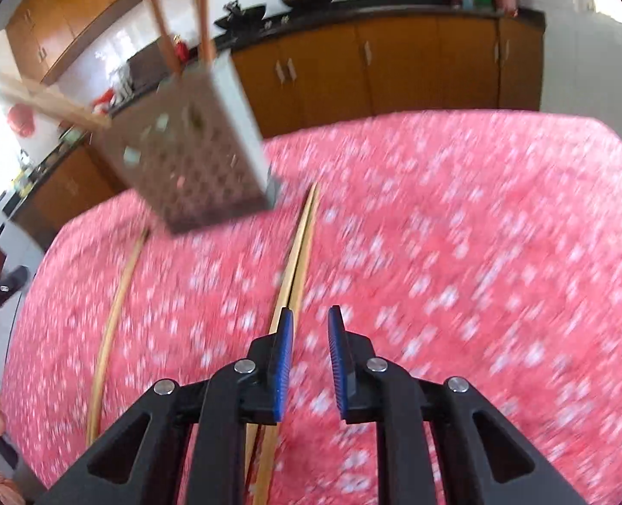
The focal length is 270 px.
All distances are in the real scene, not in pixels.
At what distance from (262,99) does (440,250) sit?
4.229 feet

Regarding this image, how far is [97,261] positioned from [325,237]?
0.310m

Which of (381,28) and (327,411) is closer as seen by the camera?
(327,411)

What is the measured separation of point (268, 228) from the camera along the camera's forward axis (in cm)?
22.0

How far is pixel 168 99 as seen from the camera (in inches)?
5.56

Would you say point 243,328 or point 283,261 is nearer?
point 243,328

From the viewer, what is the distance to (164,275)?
0.217 metres

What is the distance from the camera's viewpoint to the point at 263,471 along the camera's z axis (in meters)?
0.105

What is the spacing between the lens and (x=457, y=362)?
117 mm

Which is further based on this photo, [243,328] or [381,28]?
[381,28]

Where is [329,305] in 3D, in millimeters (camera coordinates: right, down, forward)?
(11, 33, 162)

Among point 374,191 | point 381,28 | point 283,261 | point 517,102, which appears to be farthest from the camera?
point 517,102

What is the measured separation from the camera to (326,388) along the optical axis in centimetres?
13.0

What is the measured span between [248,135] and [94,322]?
24.8 cm

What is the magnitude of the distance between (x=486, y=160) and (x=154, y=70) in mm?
2043

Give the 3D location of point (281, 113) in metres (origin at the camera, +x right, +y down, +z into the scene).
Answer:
(-0.151, -0.710, 1.219)

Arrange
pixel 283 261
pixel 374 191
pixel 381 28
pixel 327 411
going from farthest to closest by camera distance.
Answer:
pixel 381 28 > pixel 374 191 > pixel 283 261 > pixel 327 411

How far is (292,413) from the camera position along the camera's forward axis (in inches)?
4.91

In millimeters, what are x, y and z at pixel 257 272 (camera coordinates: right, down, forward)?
(-39, 15, 192)

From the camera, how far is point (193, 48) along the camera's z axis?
1260 millimetres

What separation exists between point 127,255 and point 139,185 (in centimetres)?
10.5

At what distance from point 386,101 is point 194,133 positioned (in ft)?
4.221

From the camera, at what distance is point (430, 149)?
0.238 metres
